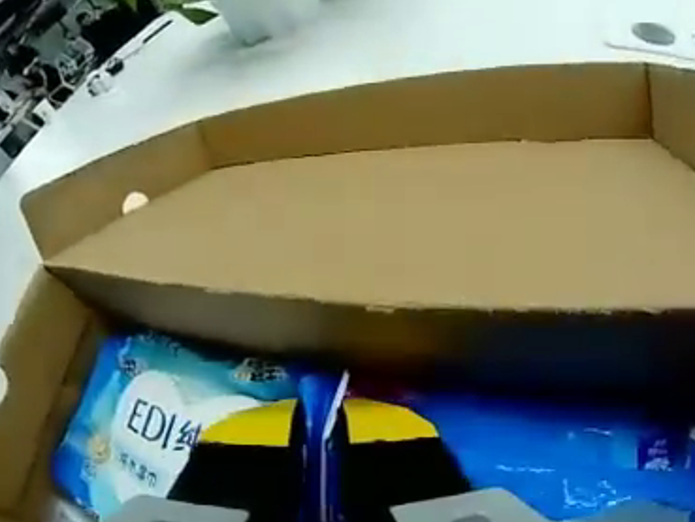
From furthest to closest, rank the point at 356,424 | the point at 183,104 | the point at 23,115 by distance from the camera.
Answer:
the point at 23,115 > the point at 183,104 > the point at 356,424

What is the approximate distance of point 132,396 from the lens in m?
0.173

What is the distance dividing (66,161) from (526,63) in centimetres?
72.9

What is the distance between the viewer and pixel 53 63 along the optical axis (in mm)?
3902

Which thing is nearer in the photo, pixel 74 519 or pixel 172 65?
pixel 74 519

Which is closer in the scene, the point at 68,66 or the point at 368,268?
the point at 368,268

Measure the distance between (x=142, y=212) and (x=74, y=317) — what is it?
0.076 metres

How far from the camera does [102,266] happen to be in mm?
147

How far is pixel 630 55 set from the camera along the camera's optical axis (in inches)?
8.13

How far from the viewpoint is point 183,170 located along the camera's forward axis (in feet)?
0.839

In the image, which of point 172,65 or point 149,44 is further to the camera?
point 149,44

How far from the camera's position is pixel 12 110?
12.104ft

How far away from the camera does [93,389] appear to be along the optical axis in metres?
0.183

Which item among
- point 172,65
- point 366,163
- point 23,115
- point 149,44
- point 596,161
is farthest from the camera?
point 23,115

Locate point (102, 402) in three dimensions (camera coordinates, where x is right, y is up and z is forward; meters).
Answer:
(-0.132, -0.081, 0.179)

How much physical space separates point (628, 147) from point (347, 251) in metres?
0.140

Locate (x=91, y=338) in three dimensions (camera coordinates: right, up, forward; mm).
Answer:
(-145, -48, 191)

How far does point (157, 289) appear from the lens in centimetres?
12.9

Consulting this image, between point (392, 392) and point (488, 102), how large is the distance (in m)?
0.144

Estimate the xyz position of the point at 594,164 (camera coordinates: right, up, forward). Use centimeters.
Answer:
(9.8, 3.5, 13.1)

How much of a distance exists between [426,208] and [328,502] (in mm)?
95

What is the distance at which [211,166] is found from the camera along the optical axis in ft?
0.913

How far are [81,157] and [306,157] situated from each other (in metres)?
0.526
